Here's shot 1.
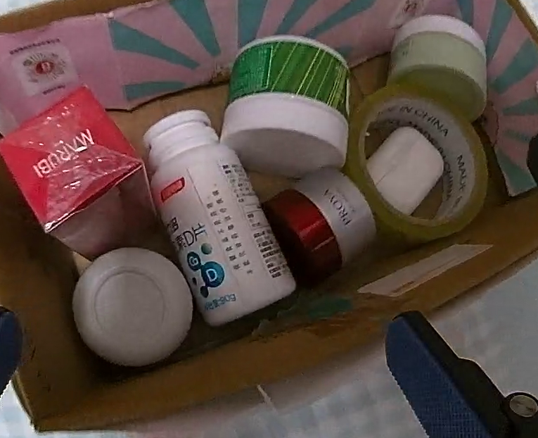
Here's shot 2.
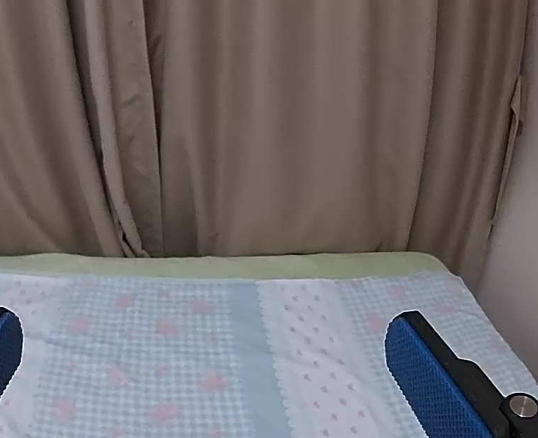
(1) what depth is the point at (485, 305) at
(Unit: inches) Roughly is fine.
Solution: 43 inches
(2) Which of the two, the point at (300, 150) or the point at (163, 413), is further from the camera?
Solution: the point at (300, 150)
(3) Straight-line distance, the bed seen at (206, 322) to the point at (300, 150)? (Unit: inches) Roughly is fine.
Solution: 16 inches
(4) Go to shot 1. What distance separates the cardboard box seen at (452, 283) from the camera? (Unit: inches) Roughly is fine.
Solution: 7 inches
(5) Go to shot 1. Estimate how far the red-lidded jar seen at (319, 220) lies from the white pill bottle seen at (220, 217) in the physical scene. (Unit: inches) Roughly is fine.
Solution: 2 inches
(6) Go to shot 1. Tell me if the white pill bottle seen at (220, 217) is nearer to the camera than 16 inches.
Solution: yes
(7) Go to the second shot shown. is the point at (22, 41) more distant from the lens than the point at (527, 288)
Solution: no
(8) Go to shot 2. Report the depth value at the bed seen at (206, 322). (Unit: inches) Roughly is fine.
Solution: 34 inches
